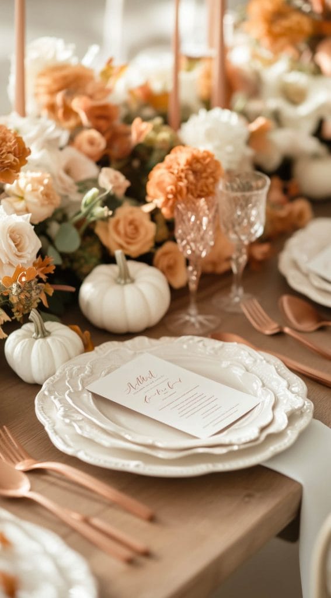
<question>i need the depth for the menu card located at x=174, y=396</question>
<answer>About 116.5 cm.</answer>
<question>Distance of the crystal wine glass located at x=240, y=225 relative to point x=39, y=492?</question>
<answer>approx 49.5 cm</answer>
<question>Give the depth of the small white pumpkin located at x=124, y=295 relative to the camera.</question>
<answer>Roughly 132.7 cm.</answer>
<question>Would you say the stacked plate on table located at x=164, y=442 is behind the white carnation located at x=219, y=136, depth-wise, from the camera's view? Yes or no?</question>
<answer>no</answer>
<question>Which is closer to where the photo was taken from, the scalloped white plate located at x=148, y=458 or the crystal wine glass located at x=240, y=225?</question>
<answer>Going with the scalloped white plate.</answer>
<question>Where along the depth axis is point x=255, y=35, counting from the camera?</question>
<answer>It's 189.5 cm away.</answer>
